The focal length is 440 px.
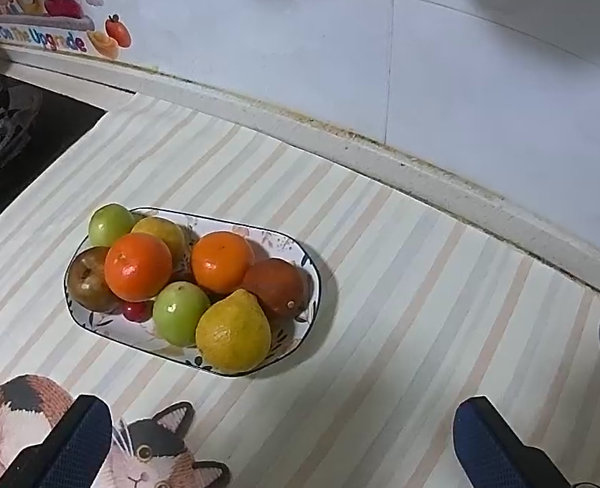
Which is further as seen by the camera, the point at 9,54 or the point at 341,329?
the point at 9,54

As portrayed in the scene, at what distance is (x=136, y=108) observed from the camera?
638 millimetres

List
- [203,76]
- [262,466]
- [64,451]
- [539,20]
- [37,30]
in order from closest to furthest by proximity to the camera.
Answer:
1. [64,451]
2. [539,20]
3. [262,466]
4. [203,76]
5. [37,30]

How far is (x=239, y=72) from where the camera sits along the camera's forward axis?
52.5 cm

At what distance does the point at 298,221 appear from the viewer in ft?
1.591

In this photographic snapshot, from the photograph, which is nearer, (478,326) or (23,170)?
(478,326)

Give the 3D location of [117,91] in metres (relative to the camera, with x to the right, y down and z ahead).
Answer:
(-0.305, -0.264, 0.679)

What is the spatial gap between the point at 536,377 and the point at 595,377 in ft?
0.233

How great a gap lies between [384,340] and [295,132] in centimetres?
27.6

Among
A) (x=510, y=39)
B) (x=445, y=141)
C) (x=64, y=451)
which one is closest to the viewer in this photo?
(x=64, y=451)

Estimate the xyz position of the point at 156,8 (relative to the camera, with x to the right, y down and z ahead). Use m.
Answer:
(-0.184, -0.313, 0.504)

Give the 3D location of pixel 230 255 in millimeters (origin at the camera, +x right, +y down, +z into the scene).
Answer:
(-63, 11, 400)

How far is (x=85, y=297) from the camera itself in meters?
0.385

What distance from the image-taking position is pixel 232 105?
1.841 ft

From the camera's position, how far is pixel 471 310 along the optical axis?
0.409m

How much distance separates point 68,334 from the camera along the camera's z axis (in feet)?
1.382

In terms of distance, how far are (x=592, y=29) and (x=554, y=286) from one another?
26.9 centimetres

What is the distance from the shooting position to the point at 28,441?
0.351 m

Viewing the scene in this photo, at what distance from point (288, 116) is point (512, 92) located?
0.274 meters

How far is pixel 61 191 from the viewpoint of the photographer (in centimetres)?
54.9

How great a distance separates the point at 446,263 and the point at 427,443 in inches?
7.28

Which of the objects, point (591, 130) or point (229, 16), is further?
point (229, 16)

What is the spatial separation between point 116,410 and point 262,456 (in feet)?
0.480
